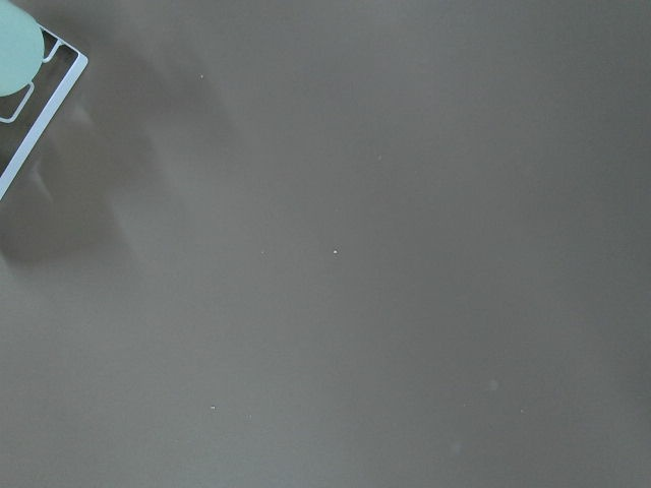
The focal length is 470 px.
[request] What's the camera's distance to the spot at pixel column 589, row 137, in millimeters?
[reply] Approximately 429 millimeters
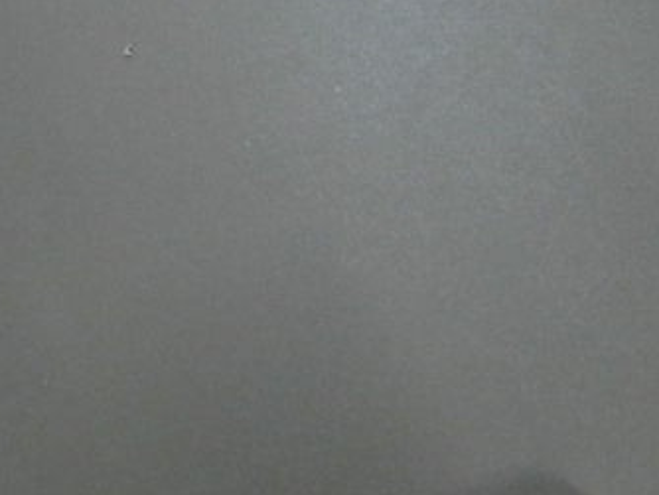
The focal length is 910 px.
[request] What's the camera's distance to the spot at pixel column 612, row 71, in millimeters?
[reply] Approximately 249 millimeters
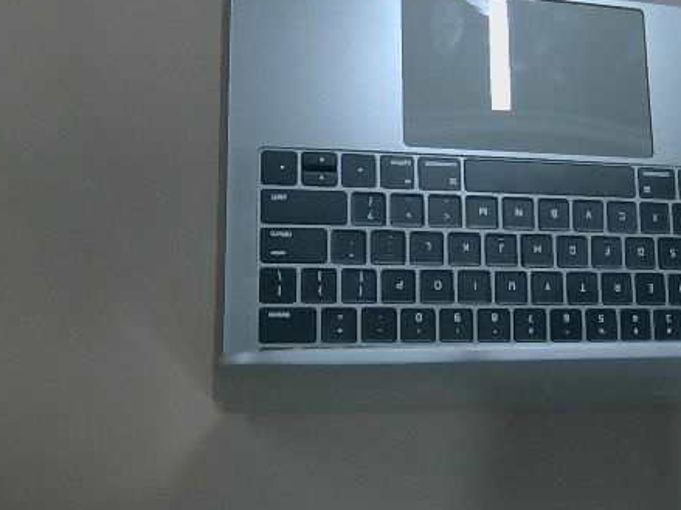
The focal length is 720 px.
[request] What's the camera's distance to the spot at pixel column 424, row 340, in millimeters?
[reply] Approximately 343 millimeters
